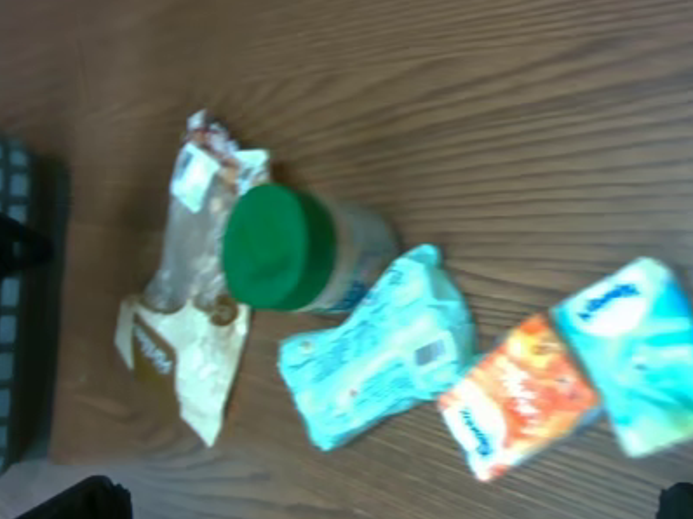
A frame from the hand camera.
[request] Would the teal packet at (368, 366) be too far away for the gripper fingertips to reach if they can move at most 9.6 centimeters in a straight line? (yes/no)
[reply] yes
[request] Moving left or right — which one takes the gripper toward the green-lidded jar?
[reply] left
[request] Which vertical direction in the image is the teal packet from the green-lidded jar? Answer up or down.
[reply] down
